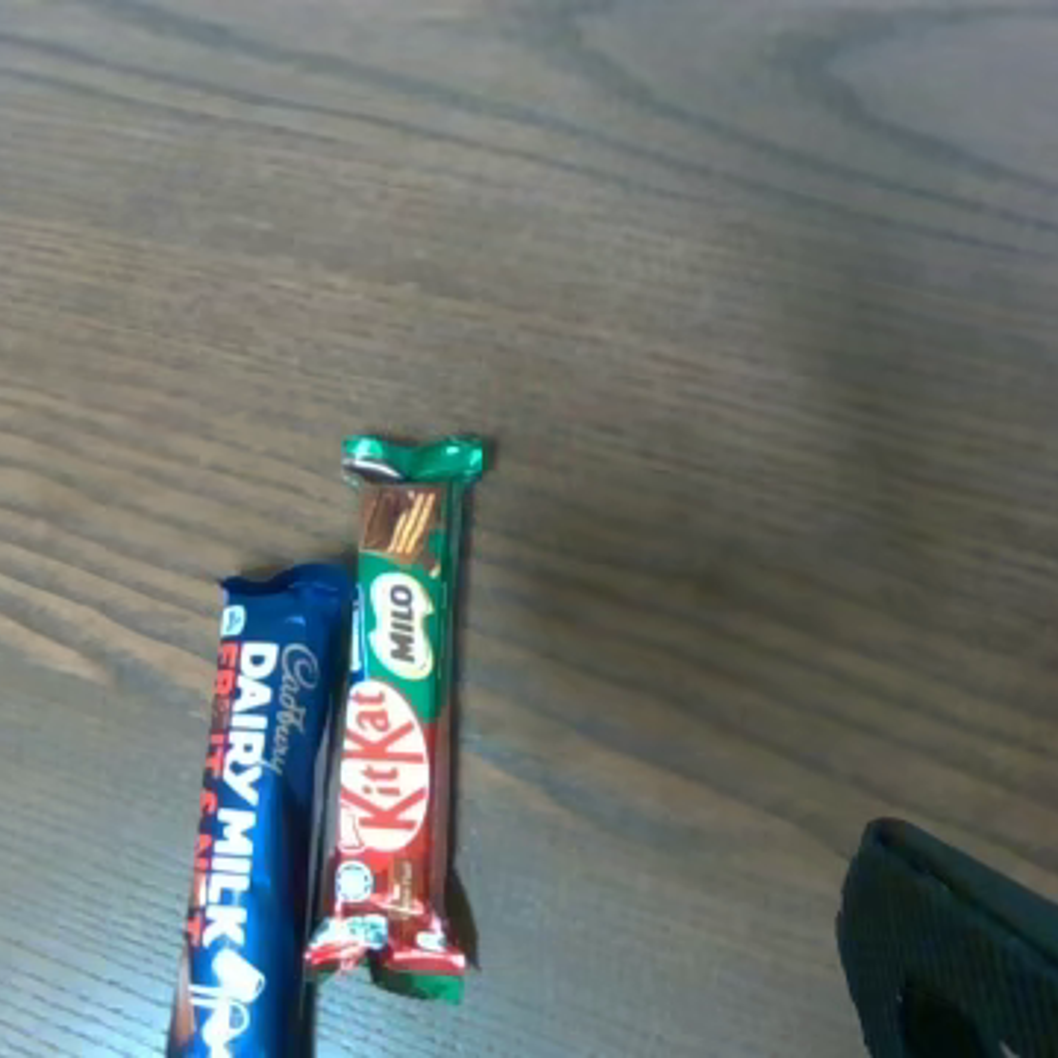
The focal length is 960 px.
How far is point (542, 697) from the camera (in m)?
0.254
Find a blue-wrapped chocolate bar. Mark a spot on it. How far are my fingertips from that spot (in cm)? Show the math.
Where the fingertips would meet: at (384, 869), depth ~ 9.5 cm
Blue-wrapped chocolate bar: at (286, 612), depth ~ 24.9 cm
Forward = object depth - fingertip depth = 24.9 - 9.5 = 15.4 cm
Right of the fingertips ~ -2.7 cm
Down from the fingertips ~ -1.3 cm
Total distance = sqrt(forward**2 + right**2 + down**2) = sqrt(15.4**2 + (-2.7)**2 + (-1.3)**2) = 15.7 cm
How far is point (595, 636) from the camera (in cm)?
25.8
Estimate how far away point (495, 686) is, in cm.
25.7
